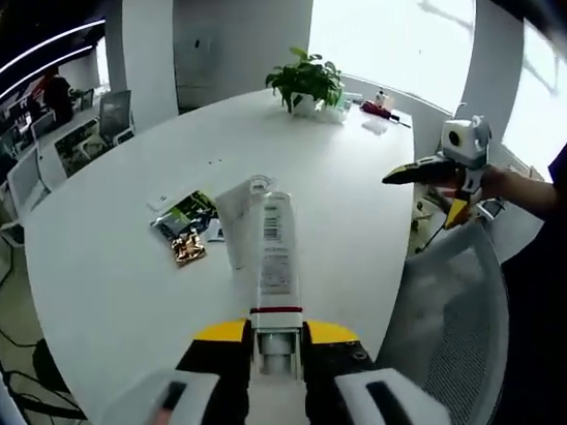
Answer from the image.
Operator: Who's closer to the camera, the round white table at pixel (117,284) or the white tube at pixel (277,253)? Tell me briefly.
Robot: The white tube, I think.
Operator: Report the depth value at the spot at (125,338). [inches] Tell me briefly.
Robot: Around 10.0 in.
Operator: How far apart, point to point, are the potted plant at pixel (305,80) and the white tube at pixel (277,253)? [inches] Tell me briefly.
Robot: Around 39.8 in, point to point.
